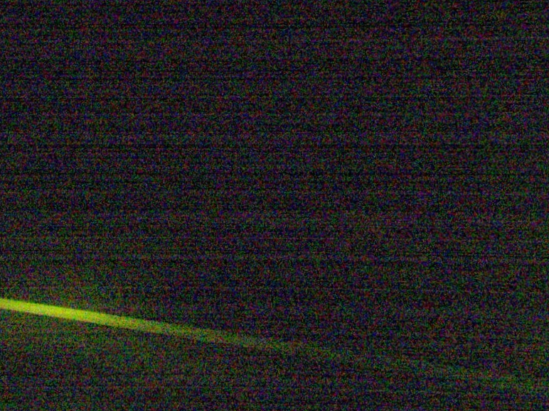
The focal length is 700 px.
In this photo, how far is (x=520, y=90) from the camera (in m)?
15.4

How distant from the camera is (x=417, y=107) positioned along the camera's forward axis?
51.6ft

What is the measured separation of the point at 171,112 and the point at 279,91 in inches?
111

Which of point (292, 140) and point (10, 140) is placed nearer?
point (292, 140)

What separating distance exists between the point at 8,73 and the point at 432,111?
11.3m

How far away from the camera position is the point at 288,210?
1232 centimetres

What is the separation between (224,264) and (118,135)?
8926 mm

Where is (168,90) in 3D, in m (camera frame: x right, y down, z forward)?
(-2.86, -2.99, 18.63)

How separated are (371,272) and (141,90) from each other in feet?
39.4

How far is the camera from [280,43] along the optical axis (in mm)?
19457

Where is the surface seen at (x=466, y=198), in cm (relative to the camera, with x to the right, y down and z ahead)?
(306, -14, 1229)

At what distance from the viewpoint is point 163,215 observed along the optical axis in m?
12.8

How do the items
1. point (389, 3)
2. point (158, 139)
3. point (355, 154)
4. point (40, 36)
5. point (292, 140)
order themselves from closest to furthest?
point (355, 154) → point (292, 140) → point (158, 139) → point (389, 3) → point (40, 36)

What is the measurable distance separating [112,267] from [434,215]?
5.45m

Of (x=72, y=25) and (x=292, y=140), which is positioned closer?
(x=292, y=140)

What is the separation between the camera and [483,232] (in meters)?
10.9

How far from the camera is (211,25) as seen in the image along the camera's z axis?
18.5m

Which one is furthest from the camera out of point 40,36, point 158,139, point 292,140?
point 40,36

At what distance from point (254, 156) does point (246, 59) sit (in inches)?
196

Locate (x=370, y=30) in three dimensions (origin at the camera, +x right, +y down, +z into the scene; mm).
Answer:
(2280, -4092, 17448)

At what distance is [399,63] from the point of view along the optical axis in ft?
57.1

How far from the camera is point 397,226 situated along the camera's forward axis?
11248 millimetres

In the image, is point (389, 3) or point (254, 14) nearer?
point (389, 3)
